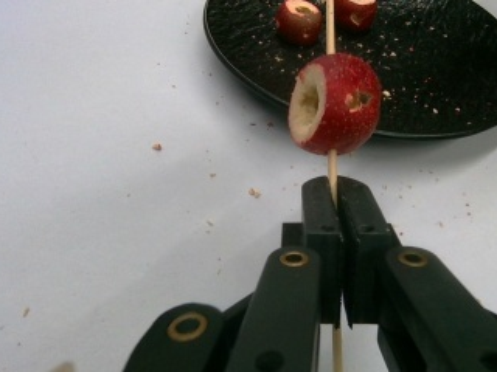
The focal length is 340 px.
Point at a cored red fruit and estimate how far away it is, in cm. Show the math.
Pixel: (336, 93)
Endpoints: (335, 55), (335, 148)
Apparent size = 148 - 55 = 93 px
Actual size ≈ 2.4 cm
Depth = focal length · actual size / apparent size = 340 · 2.4 / 93 = 8.8 cm
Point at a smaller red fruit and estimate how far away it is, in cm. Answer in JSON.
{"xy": [297, 19], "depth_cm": 20.6}
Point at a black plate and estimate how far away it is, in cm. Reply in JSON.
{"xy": [441, 51], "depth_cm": 23.3}
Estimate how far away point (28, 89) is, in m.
0.179
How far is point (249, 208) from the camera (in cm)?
15.1
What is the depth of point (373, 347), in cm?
12.1
